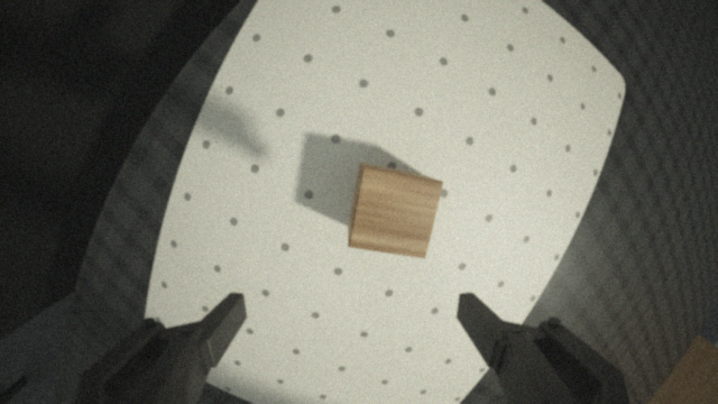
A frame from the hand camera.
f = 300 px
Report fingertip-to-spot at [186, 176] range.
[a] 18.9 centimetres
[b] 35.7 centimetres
a

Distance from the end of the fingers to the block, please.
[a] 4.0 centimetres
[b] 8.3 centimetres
b

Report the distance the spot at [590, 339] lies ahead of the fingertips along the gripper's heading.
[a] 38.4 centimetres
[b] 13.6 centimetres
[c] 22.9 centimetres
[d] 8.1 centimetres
b

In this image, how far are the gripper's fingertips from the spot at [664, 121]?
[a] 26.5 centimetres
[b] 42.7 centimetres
b

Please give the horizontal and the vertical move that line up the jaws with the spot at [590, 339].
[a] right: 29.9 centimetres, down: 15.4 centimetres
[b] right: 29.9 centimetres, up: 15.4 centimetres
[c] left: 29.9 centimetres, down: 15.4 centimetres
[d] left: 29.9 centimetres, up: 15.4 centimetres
a

